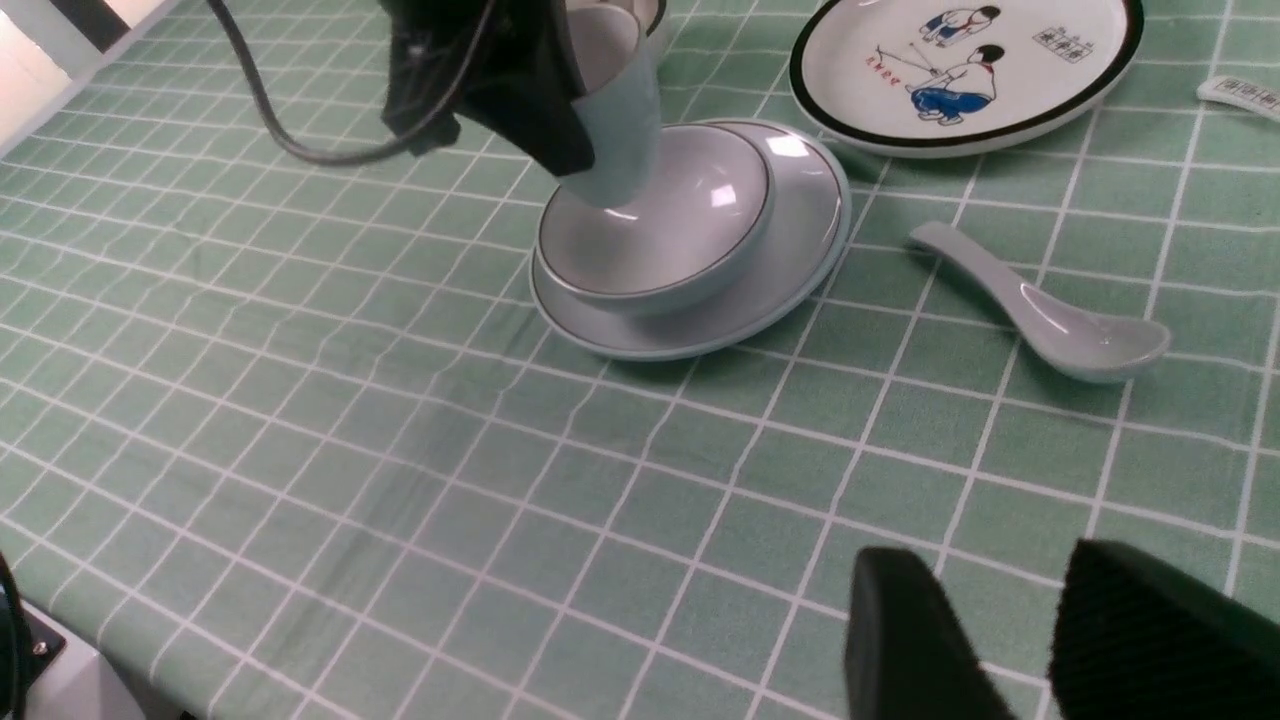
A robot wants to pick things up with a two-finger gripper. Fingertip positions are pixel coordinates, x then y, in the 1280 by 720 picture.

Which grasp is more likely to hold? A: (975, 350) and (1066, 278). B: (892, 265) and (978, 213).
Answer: A

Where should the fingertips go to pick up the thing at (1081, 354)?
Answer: [[982, 338], [1050, 282]]

